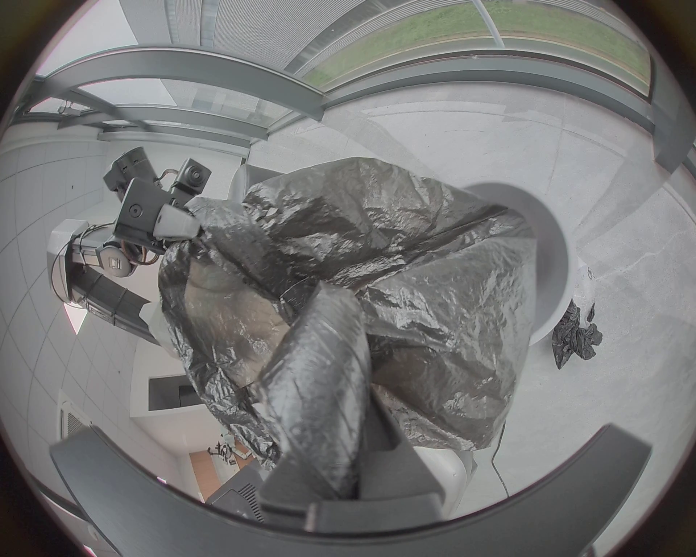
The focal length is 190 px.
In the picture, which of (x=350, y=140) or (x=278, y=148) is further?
(x=278, y=148)

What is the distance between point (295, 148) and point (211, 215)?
4.797 ft

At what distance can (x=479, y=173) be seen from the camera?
36.9 centimetres

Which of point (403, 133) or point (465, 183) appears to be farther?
point (403, 133)

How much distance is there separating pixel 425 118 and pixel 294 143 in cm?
110.2

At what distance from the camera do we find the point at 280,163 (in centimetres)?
140.0

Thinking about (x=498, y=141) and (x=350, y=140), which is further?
(x=350, y=140)

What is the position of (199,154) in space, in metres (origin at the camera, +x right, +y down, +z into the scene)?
(-2.438, -2.049, 2.198)

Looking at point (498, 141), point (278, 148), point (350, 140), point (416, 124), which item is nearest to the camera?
point (498, 141)

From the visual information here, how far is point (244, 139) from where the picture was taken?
2405mm

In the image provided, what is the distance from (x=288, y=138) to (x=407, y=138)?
127.5 centimetres

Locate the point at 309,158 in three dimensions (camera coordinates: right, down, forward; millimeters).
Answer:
(-233, -738, 1012)

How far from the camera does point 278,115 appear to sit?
134.4 centimetres

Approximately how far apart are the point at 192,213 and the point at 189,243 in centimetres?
2.2

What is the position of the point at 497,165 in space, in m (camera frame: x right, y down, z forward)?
(0.359, -0.272, 0.330)

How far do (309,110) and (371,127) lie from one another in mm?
535

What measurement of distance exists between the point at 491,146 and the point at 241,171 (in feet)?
2.008

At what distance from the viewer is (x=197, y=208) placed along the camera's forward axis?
0.096 m

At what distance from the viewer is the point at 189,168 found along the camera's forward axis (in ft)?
0.422

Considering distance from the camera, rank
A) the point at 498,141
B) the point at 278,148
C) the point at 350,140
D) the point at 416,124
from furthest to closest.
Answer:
the point at 278,148
the point at 350,140
the point at 416,124
the point at 498,141

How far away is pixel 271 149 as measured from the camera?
166.3 centimetres

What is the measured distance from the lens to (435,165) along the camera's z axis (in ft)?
1.500

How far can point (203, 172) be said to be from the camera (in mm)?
142
